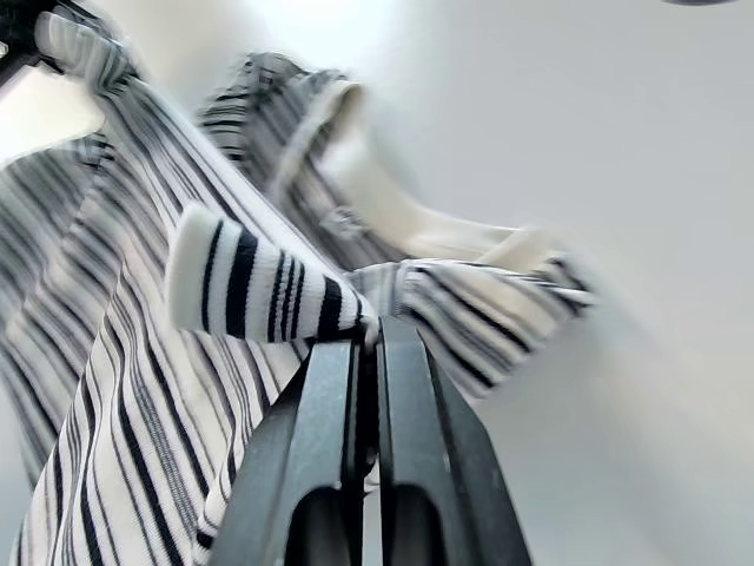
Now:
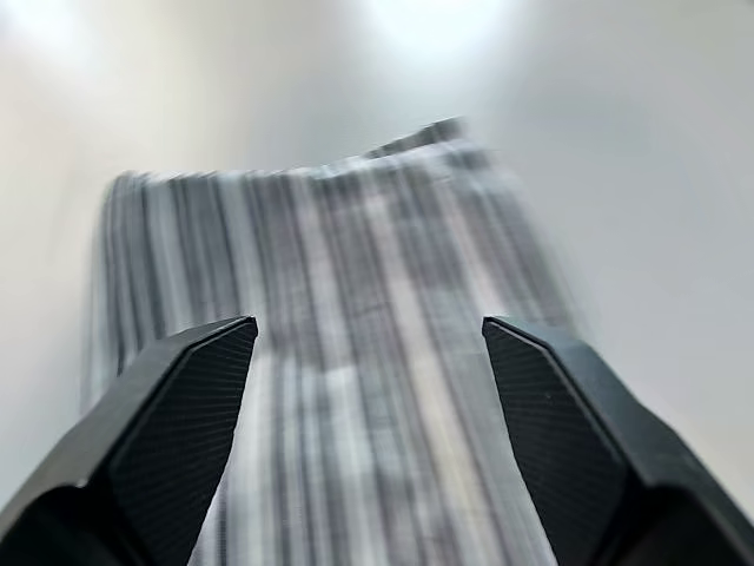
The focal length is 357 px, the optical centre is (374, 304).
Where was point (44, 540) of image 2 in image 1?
on the gripper
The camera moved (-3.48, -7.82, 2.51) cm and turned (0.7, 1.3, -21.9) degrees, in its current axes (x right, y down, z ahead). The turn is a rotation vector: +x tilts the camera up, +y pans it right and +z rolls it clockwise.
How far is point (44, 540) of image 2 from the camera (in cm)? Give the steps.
In image 1: it moves with the camera, so can't triangulate
Depth by eye ≈ 4.7 cm
